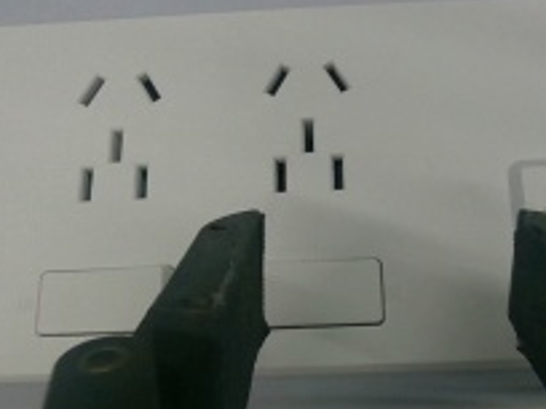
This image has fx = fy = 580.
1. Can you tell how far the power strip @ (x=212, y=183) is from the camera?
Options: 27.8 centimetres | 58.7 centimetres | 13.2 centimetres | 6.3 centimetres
13.2 centimetres
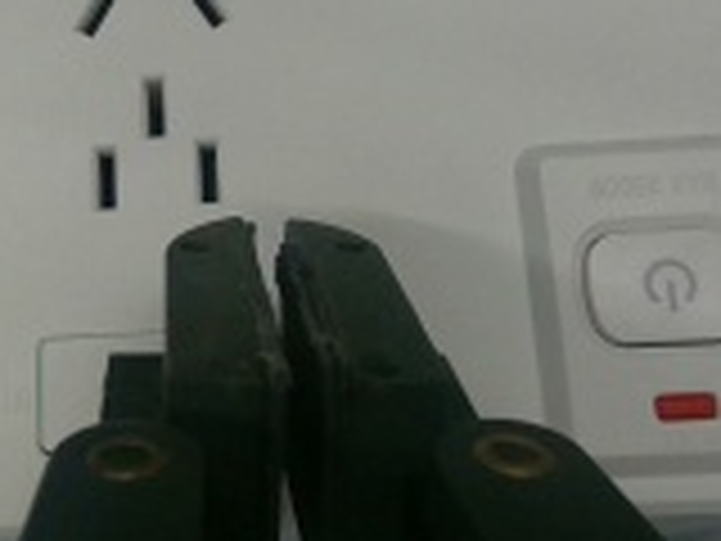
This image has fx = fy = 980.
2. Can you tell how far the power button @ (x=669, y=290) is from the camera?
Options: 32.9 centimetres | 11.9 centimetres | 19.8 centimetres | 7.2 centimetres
11.9 centimetres
